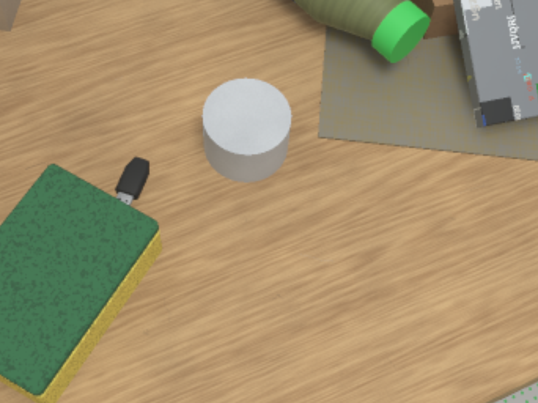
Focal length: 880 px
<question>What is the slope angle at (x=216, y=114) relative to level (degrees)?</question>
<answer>0</answer>
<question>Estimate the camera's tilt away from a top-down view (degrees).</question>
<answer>26</answer>
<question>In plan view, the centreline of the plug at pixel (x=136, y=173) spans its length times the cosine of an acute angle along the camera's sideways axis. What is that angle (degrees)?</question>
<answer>71</answer>
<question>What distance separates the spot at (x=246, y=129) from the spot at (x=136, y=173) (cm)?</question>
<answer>5.9</answer>
